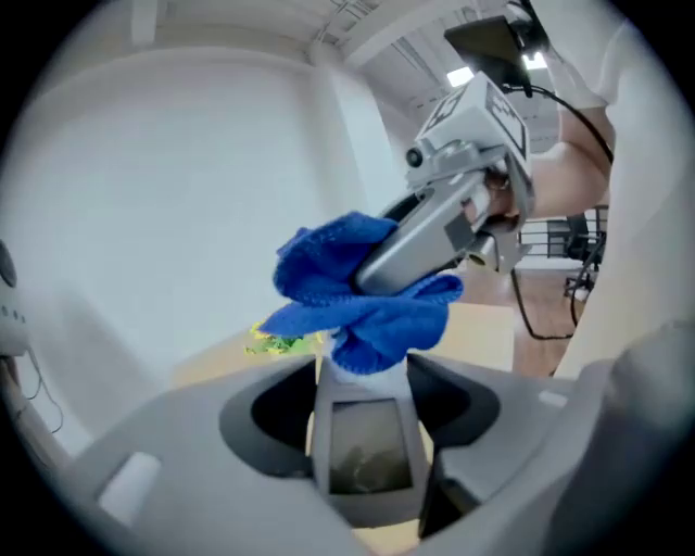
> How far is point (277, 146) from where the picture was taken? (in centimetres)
77.0 cm or so.
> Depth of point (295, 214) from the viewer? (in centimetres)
Its depth is about 89.5 cm.
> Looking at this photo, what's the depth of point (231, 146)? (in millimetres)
The camera is 610 mm from point (231, 146).
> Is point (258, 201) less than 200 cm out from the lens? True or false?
True
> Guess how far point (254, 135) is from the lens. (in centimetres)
I'd estimate 67.4 cm.
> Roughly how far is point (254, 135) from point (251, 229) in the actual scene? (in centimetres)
~56.7 cm
